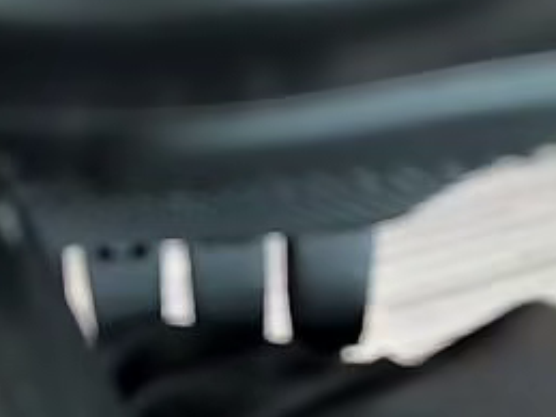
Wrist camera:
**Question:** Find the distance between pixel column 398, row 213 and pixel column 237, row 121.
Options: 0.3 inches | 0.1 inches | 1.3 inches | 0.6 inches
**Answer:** 1.3 inches

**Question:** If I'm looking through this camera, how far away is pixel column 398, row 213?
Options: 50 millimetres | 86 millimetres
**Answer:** 86 millimetres

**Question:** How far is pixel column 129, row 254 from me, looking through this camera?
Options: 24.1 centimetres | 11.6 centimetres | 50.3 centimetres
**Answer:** 11.6 centimetres

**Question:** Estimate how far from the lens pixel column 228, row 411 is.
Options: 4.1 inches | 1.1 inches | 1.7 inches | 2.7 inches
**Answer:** 4.1 inches

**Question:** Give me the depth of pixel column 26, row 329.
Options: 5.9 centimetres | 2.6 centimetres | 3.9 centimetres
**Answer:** 5.9 centimetres

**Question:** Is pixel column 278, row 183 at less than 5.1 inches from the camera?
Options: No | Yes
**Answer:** Yes

